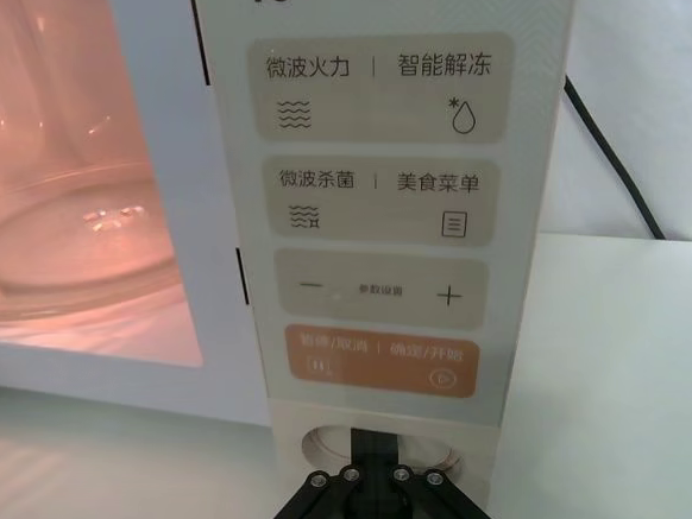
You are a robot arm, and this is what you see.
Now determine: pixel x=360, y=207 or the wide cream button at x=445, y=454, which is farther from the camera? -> wide cream button at x=445, y=454
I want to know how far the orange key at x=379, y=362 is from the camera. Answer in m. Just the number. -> 0.143
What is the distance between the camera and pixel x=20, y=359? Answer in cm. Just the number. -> 22.8
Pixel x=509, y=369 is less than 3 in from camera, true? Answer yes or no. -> No
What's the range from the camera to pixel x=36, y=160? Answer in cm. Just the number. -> 43.5
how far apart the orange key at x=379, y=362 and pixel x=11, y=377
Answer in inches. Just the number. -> 8.1
